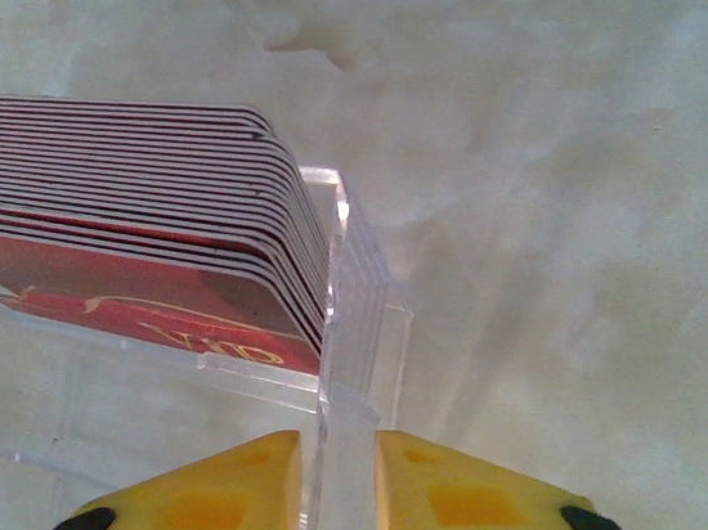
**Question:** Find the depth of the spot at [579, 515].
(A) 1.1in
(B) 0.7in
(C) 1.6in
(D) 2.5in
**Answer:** (D)

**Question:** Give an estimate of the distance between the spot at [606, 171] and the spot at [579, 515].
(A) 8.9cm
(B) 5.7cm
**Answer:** (A)

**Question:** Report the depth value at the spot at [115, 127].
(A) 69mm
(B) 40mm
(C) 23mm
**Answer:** (A)

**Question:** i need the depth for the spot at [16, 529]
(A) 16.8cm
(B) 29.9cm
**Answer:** (A)

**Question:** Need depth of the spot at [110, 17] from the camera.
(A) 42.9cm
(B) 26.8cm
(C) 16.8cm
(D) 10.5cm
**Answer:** (C)

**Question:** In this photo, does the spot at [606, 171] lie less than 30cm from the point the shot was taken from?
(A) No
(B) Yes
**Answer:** (B)

